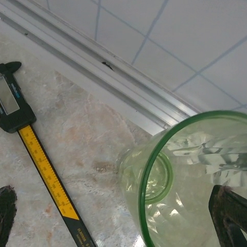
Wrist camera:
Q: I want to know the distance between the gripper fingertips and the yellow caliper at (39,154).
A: 13.4 cm.
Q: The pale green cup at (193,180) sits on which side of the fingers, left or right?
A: Right.
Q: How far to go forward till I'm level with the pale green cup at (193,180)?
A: 10.9 cm.
